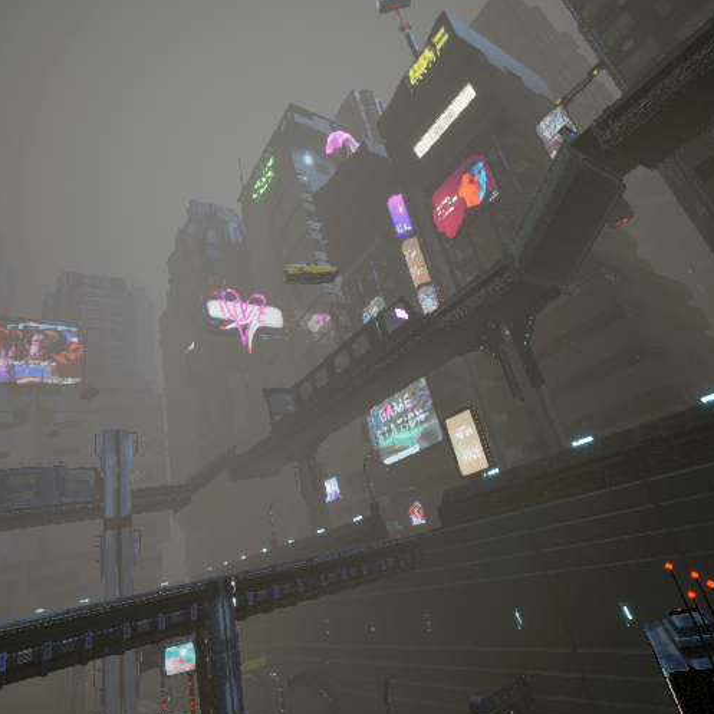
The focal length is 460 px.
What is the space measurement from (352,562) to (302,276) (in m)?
20.7

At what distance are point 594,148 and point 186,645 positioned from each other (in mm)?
34262

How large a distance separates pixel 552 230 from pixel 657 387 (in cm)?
1309

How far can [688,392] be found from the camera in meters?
30.6

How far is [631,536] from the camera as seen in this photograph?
1922cm

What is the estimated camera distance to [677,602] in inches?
709

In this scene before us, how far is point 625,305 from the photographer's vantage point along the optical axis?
32157 millimetres

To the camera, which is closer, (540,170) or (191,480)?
(540,170)

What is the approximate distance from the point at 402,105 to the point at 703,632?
170ft

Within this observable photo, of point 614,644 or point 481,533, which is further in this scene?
point 481,533

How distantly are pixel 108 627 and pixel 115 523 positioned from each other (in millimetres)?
24251

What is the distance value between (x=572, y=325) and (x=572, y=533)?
1720 centimetres

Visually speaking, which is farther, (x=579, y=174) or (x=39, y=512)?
(x=39, y=512)

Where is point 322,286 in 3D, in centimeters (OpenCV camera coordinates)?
(-524, -1048, 6789)

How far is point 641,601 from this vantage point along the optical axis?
19.0m

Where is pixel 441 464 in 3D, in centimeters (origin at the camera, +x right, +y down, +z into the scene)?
(750, 962, 4159)

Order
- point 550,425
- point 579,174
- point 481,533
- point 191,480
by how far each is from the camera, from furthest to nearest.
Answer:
point 191,480 > point 550,425 > point 481,533 > point 579,174

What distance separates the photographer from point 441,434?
41405 mm

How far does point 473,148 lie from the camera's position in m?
40.3

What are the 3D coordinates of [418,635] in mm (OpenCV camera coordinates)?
(3715, 17020, 28417)

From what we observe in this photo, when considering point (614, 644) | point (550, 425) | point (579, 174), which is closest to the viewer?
point (614, 644)

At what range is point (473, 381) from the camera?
131 feet

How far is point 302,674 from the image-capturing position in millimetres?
33412
